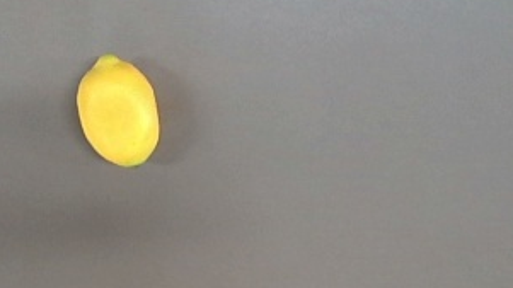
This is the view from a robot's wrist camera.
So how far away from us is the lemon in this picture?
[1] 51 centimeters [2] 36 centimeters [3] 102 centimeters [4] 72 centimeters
1
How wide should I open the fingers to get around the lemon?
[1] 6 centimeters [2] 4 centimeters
1
